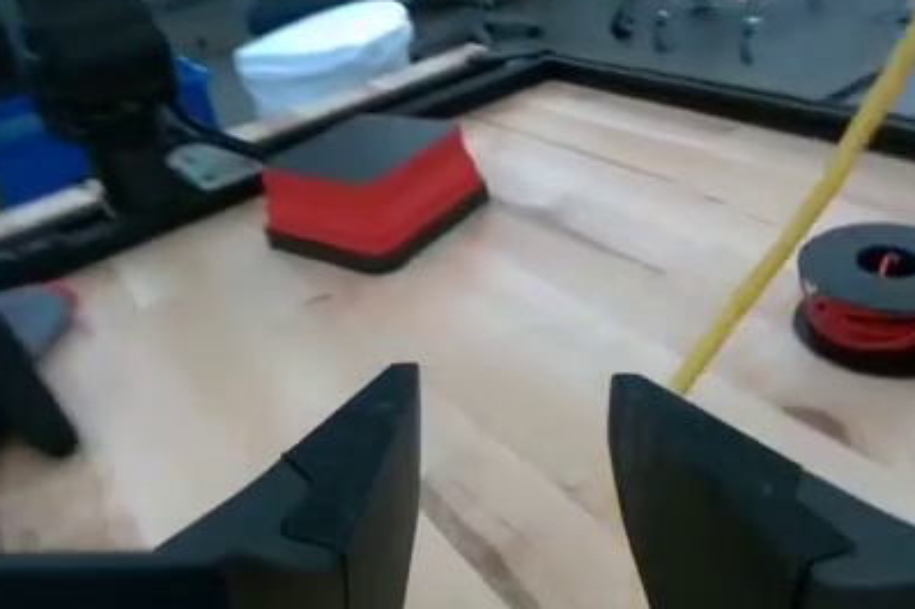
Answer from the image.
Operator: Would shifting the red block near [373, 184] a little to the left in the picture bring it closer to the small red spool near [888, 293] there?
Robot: no
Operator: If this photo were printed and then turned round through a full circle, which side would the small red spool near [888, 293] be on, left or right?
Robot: right
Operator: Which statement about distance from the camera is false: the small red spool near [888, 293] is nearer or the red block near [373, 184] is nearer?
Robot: the red block is nearer
